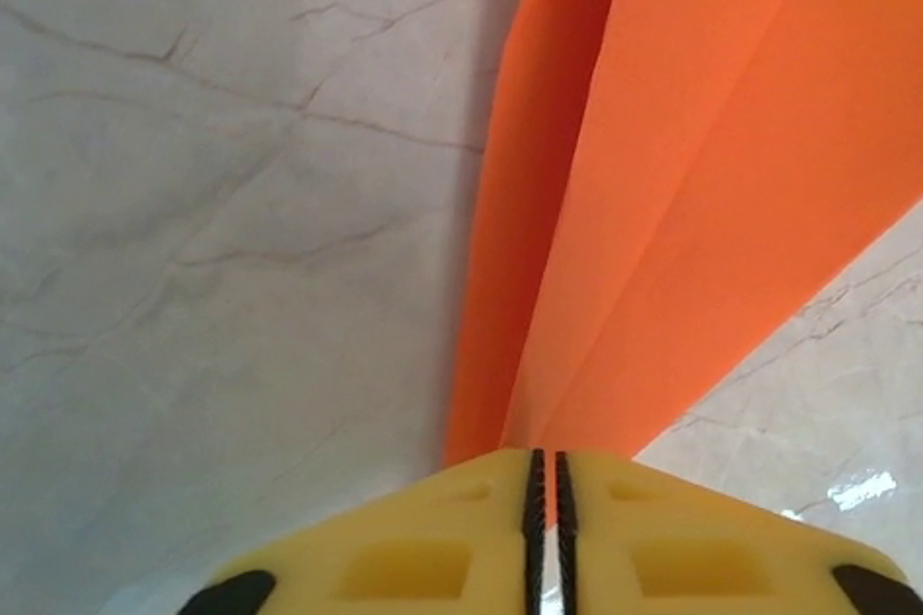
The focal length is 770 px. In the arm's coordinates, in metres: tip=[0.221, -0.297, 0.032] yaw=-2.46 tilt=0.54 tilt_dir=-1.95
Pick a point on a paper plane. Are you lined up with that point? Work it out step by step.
Paper plane: pixel (750, 158)
Going straight down, the gripper lands at: (522, 458)
Gap right in the image ≈ 0.033 m
Gap up in the image ≈ 0.038 m
Image right, in the arm's axes = (cos(yaw), sin(yaw)) = (cos(-2.46), sin(-2.46)) = (-0.777, -0.630)
Image up, in the arm's axes = (-sin(yaw), cos(yaw)) = (0.630, -0.777)
Move = gap right · image right + gap up · image up = 0.033 · (-0.777, -0.630) + 0.038 · (0.630, -0.777) = (-0.002, -0.050) m
New position = tip + move = (0.221, -0.297) + (-0.002, -0.050) = (0.219, -0.347) m
Distance to move = √((-0.002)² + (-0.050)²) = 0.050 m
Lined up (within 0.02 m)? 0.050 ≥ 0.02, so no
